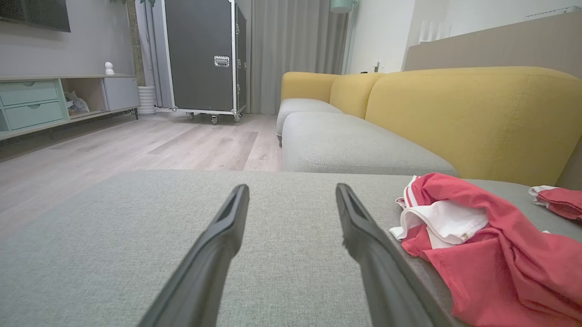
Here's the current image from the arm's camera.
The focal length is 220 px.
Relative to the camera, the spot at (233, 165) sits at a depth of 151.0 centimetres.
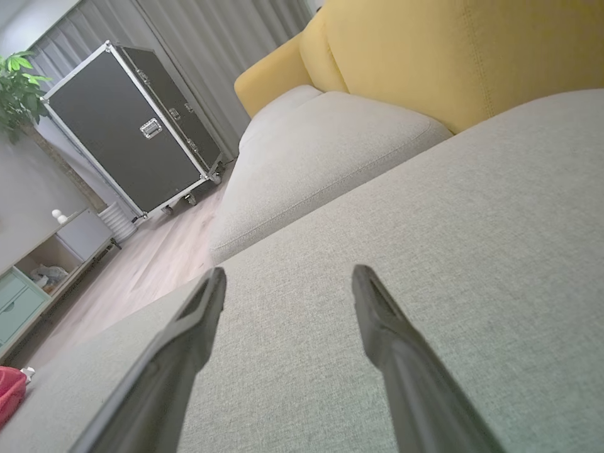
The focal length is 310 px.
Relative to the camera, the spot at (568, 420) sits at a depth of 13.2 centimetres.
